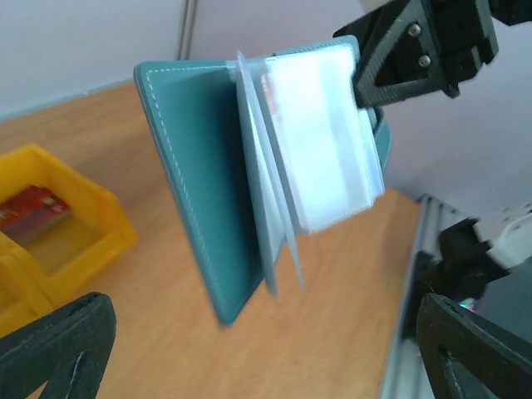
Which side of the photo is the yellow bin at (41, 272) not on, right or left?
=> right
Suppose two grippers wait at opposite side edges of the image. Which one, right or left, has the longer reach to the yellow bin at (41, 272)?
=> right
